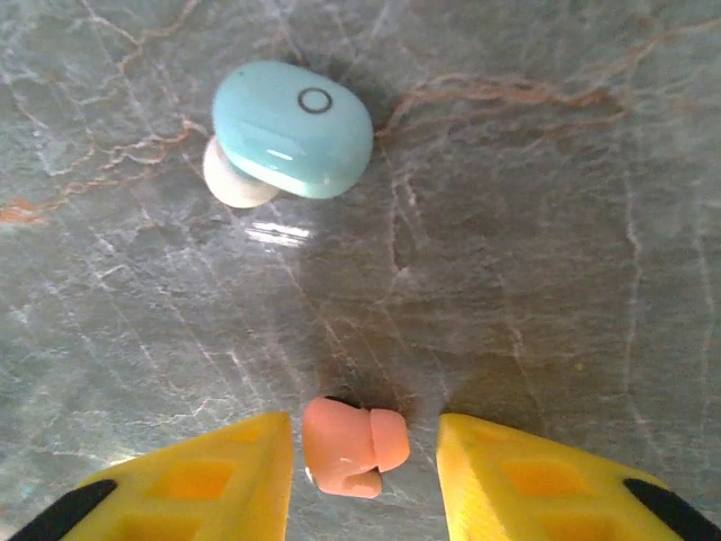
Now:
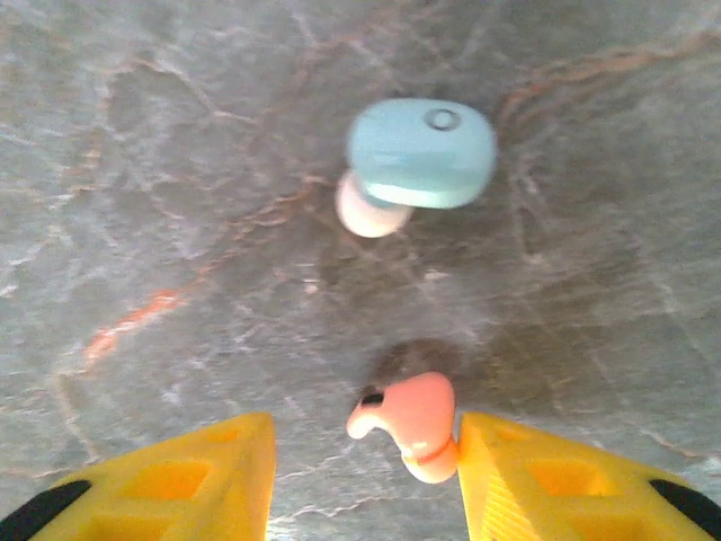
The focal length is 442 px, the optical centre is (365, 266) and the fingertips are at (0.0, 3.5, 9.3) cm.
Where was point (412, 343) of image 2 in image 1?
[272, 323]
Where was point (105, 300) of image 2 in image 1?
out of view
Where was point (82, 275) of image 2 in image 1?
out of view
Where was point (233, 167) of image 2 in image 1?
[108, 86]
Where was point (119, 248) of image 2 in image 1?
out of view
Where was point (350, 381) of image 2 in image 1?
[207, 346]
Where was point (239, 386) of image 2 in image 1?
[94, 322]
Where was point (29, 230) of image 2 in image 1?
out of view
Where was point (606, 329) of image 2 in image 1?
[456, 357]
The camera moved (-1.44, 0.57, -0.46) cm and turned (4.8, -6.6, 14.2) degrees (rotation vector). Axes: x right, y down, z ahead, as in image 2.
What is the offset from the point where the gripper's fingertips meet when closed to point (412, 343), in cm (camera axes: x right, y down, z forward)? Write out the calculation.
Match in image 1: (272, 323)
Lens distortion: small
With the camera's turn undone = (272, 323) rotated by (-4.8, 6.6, -14.2) degrees = (344, 375)
Parallax in x = 344 - 412 = -68 px
Pixels from centre = 344 - 365 = -21 px
Depth = (focal length * move right - pixels from centre * move ahead) / parallax = (442 * (-1.44) - (-21) * (-0.46)) / (-68) = (-636.48 - 9.66) / (-68) = -646.14 / (-68) = 9.5 cm
Right of the camera = (x - centre x) * depth / focal length = (412 - 365) * 9.5 / 442 = 1.0 cm
Down from the camera = (y - centre y) * depth / focal length = (343 - 266) * 9.5 / 442 = 1.7 cm
From the fingertips = (right, down, depth) - fingertips = (1.0, 1.7, 9.5) - (0.0, 3.5, 9.3) = (1.0, -1.8, 0.2) cm
Between the fingers? maybe
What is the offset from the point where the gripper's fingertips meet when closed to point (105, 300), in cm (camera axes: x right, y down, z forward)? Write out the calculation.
Match in image 1: out of view, so can't triangulate
Depth ~ 11.7 cm
Right of the camera = (x - centre x) * depth / focal length = (105 - 365) * 11.7 / 442 = -6.9 cm
Down from the camera = (y - centre y) * depth / focal length = (300 - 266) * 11.7 / 442 = 0.9 cm
From the fingertips = (right, down, depth) - fingertips = (-6.9, 0.9, 11.7) - (0.0, 3.5, 9.3) = (-6.9, -2.6, 2.4) cm
Between the fingers? no
